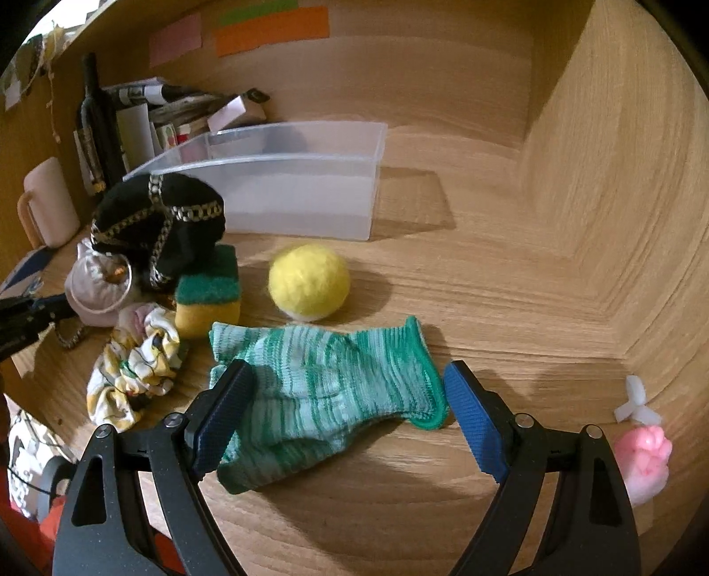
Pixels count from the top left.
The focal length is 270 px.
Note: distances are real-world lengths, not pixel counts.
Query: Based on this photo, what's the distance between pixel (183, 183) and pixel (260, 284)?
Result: Approx. 95 millimetres.
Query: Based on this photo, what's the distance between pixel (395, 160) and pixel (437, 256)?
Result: Approx. 265 millimetres.
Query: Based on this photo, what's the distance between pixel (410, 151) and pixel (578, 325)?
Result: Approx. 360 millimetres.
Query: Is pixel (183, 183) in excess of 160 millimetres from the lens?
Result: No.
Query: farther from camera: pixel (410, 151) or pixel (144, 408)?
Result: Pixel (410, 151).
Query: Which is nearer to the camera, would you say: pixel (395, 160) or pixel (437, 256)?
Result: Pixel (437, 256).
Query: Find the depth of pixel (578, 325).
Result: Approx. 156 millimetres.
